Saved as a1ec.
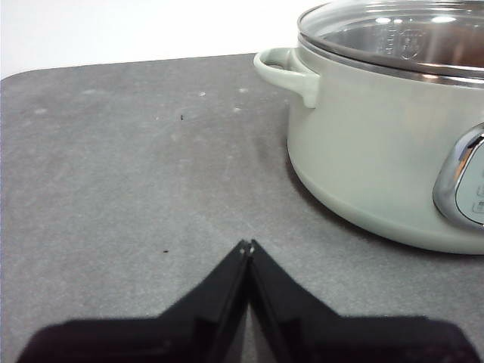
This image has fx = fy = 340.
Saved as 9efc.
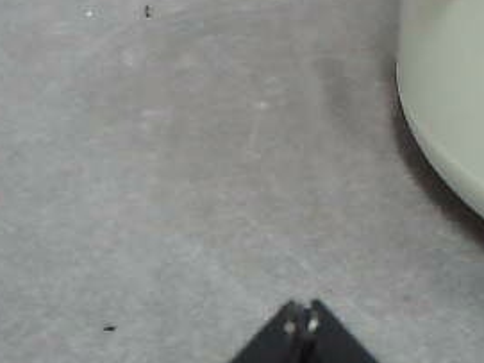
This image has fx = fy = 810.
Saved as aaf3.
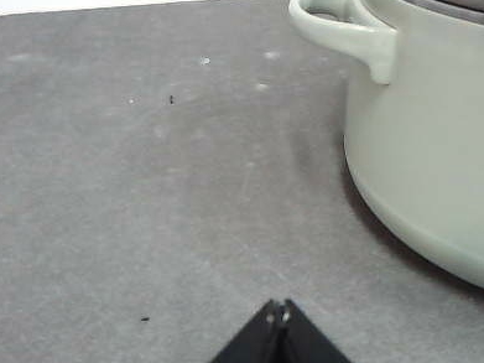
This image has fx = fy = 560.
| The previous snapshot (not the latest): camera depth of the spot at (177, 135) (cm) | 37.0 |
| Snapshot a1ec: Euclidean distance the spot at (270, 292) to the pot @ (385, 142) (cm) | 15.3 |
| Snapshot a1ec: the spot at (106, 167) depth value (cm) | 37.9 |
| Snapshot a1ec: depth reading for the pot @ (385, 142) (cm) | 21.0 |
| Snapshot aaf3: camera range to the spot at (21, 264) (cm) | 31.8 |
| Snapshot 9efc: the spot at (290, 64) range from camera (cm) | 41.3 |
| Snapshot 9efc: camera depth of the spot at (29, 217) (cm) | 33.2 |
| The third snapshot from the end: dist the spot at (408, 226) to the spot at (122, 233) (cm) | 22.2 |
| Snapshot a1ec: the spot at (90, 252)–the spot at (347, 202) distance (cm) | 20.5 |
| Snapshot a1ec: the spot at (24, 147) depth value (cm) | 42.5 |
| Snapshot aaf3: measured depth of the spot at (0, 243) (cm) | 33.6 |
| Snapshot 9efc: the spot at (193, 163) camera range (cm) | 35.2 |
